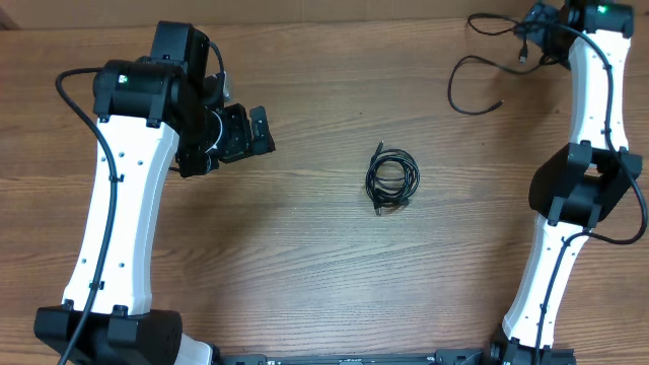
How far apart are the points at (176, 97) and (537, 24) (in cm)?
66.9
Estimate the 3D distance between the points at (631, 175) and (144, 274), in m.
0.57
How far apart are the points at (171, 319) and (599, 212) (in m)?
0.55
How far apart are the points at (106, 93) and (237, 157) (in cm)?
20.5
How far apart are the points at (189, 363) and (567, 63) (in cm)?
78.9
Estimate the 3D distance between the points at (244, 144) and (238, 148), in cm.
1.0
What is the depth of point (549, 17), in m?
0.81
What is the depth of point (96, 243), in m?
0.41
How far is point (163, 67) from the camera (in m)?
0.44
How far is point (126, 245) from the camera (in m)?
0.41
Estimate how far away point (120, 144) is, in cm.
42.3
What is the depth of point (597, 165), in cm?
61.7
